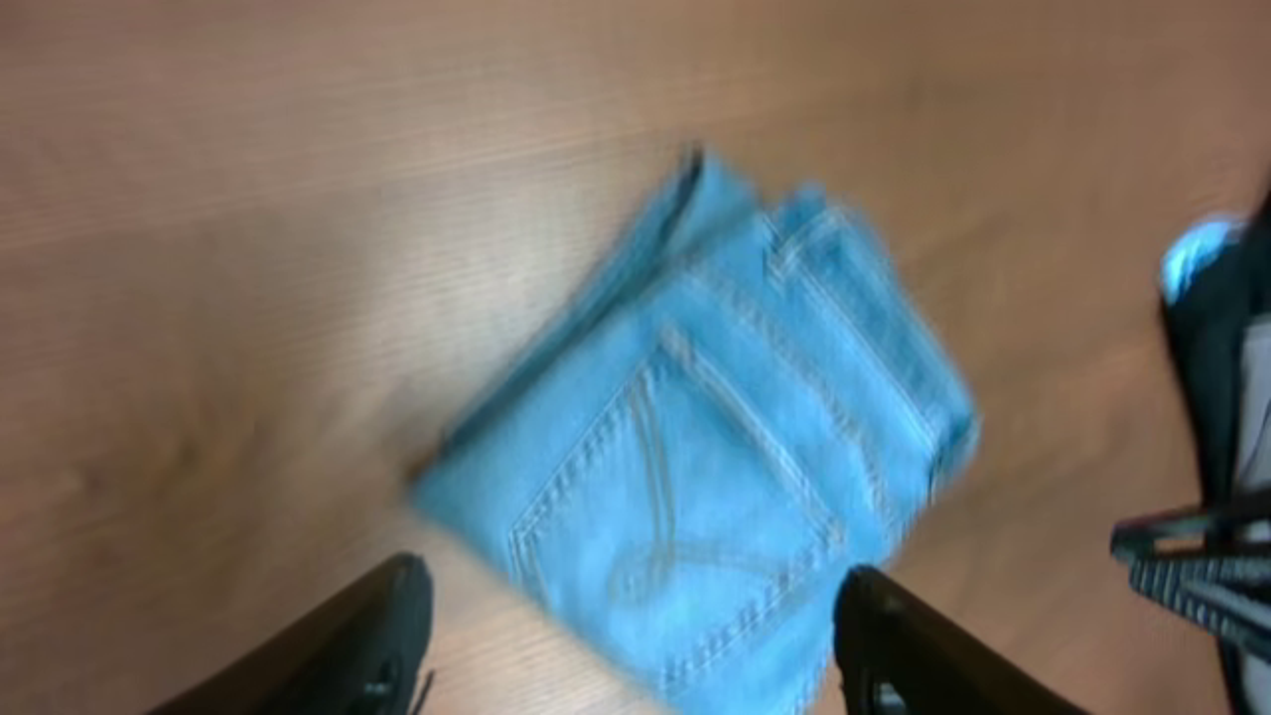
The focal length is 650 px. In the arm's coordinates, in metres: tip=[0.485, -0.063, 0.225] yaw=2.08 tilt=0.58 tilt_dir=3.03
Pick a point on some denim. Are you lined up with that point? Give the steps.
Denim: pixel (704, 455)
Where the gripper would land: (467, 434)
Offset right in the picture ≈ 0.103 m
Offset up in the picture ≈ -0.008 m
Picture right, in the arm's axes = (cos(yaw), sin(yaw)) = (cos(2.08), sin(2.08)) = (-0.487, 0.873)
Picture up, in the arm's axes = (-sin(yaw), cos(yaw)) = (-0.873, -0.487)
Move = offset right * picture right + offset up * picture up = 0.103 * (-0.487, 0.873) + (-0.008) * (-0.873, -0.487) = (-0.043, 0.094) m
Target = tip + move = (0.485, -0.063) + (-0.043, 0.094) = (0.442, 0.031) m
Length of the move = sqrt((-0.043)^2 + 0.094^2) = 0.103 m
Lined up (within 0.02 m)? 0.103 >= 0.02, so no
